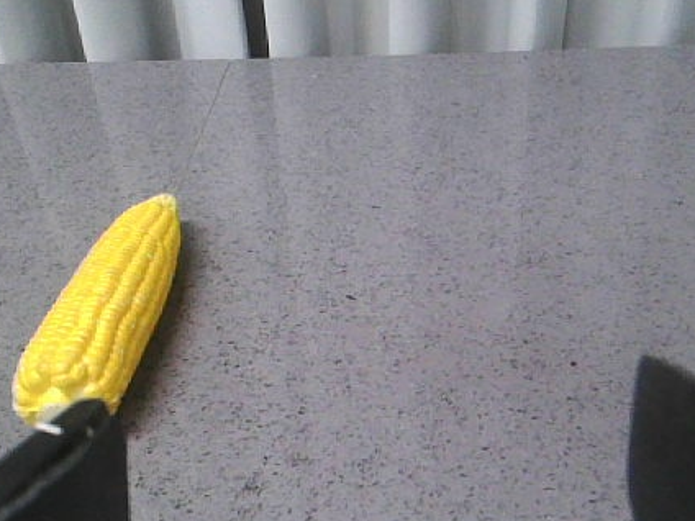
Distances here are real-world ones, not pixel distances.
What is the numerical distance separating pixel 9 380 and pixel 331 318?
0.165 metres

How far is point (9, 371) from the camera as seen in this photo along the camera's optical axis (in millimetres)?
419

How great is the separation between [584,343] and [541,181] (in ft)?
0.540

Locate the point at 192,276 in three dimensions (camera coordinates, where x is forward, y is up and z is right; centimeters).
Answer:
(47.9, -0.9, -9.1)

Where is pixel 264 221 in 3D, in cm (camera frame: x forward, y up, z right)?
(52.3, 2.5, -5.4)

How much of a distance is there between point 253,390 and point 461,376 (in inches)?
4.05

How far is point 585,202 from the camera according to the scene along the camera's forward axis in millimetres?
523

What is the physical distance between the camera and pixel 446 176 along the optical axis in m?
0.558

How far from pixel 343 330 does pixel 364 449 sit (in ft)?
0.271

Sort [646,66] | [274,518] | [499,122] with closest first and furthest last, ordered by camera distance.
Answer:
[274,518] < [499,122] < [646,66]

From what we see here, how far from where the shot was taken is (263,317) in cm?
44.5

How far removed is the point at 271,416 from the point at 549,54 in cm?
48.2

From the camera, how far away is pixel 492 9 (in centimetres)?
73.1

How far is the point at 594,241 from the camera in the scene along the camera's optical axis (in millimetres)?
487

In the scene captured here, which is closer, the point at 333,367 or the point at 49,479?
the point at 49,479

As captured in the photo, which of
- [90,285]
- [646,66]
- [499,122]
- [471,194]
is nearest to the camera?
[90,285]

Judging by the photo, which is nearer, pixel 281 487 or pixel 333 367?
pixel 281 487

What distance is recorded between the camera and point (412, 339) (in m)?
0.425

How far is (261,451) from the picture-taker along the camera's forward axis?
36.9cm

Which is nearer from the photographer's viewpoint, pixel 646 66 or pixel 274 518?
pixel 274 518

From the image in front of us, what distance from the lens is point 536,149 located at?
58.3 centimetres

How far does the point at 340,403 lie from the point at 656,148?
0.329 m

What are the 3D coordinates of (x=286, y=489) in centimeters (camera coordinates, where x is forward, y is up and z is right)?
(35.2, -9.8, -2.6)
